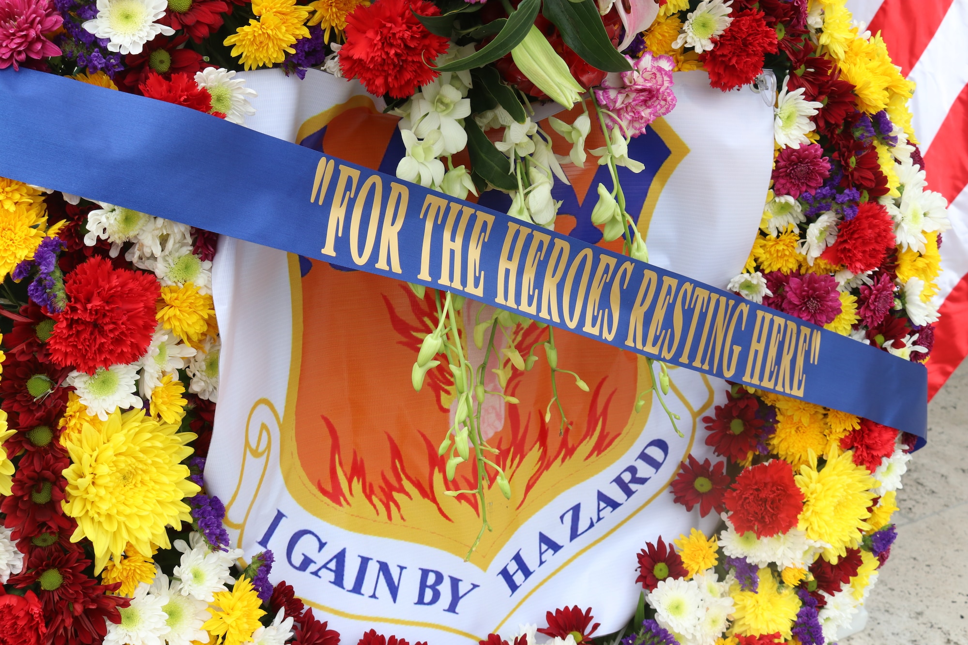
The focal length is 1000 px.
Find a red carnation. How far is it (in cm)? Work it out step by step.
Location: (104, 317)
Edge pixels: (66, 365), (139, 271)
Size in the image = √((139 − 66)² + (365 − 271)²) = 119 px
True size ≈ 7.4 cm
Depth = focal length × true size ÷ size in the image = 1000 × 7.4 ÷ 119 = 62.2 cm
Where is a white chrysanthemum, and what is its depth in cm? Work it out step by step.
Location: (106, 389)
Edge pixels: (68, 384), (134, 388)
Size in the image = √((134 − 68)² + (388 − 384)²) = 66 px
True size ≈ 4.3 cm
Depth = focal length × true size ÷ size in the image = 1000 × 4.3 ÷ 66 = 65.2 cm
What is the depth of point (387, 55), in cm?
65.7
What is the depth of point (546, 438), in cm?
86.6
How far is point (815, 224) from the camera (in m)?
0.885
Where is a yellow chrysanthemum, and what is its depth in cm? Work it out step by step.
Location: (127, 483)
Edge pixels: (99, 570), (142, 410)
Size in the image = √((142 − 99)² + (570 − 410)²) = 166 px
True size ≈ 10.6 cm
Depth = focal length × true size ÷ size in the image = 1000 × 10.6 ÷ 166 = 63.9 cm
